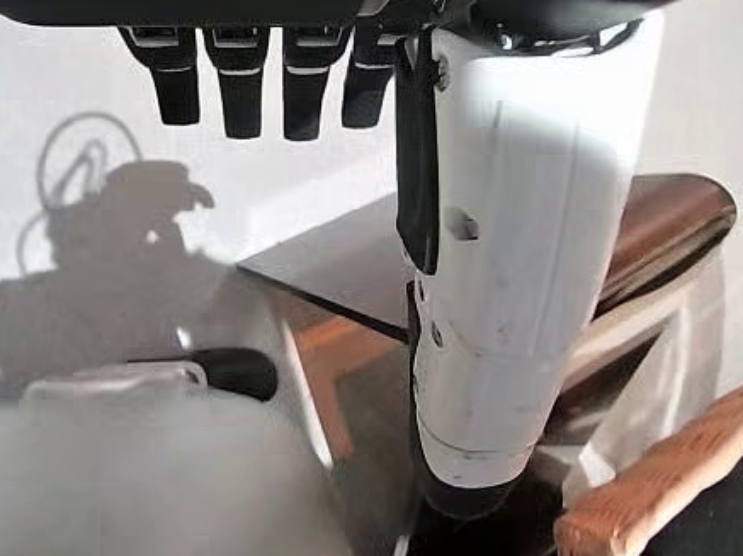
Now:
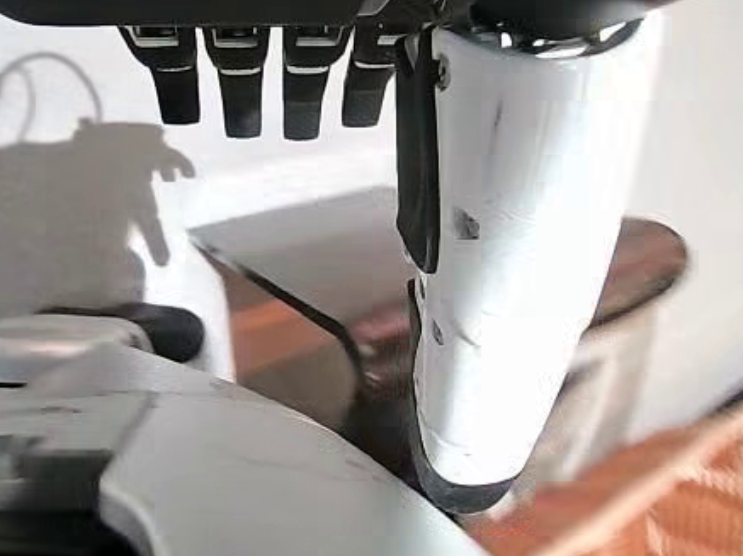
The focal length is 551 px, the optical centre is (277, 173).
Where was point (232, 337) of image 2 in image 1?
[297, 359]
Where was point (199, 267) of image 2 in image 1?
[254, 298]
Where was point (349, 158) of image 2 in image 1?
[376, 168]
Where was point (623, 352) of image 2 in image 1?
[694, 303]
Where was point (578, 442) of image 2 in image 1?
[670, 402]
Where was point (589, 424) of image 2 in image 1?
[676, 381]
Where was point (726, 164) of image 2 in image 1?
out of view
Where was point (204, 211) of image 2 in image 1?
[253, 242]
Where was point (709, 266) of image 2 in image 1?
out of view
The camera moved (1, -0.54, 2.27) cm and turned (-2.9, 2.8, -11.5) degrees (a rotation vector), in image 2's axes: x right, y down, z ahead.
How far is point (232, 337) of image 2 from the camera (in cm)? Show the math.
In image 1: (297, 359)
Lens distortion: small
Without the rotation = (297, 359) rotated by (2.9, -2.8, 11.5) degrees = (236, 326)
Disparity in y = 326 - 337 = -11 px
Pixels from centre = 326 - 173 = 153 px
Depth = (focal length * move down - pixels from centre * move ahead) / disparity = (551 * (-0.54) - 153 * 2.27) / (-11) = (-297.54 - 347.31) / (-11) = -644.85 / (-11) = 58.6 cm
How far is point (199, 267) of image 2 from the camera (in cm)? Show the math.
In image 1: (254, 298)
Lens distortion: small
Without the rotation = (254, 298) rotated by (2.9, -2.8, 11.5) degrees = (206, 260)
Disparity in x = 206 - 199 = 7 px, too small to triangulate
Depth: about 59.0 cm
